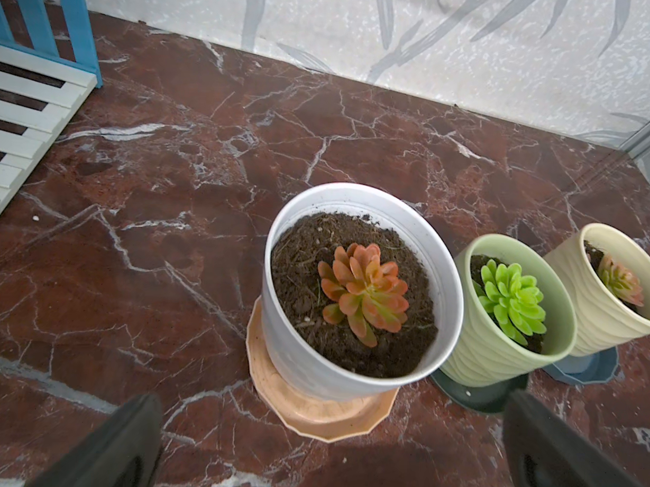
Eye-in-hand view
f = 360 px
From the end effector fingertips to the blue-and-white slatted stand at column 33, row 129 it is 36.1 cm.
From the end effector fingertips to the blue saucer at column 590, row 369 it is 42.1 cm.
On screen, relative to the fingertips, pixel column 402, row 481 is lower.
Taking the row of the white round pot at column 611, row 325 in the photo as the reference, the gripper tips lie below it.
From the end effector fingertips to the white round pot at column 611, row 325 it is 34.7 cm.
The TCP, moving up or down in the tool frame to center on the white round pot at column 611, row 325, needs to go 14.5 cm down.
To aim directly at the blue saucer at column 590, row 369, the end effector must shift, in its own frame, down.
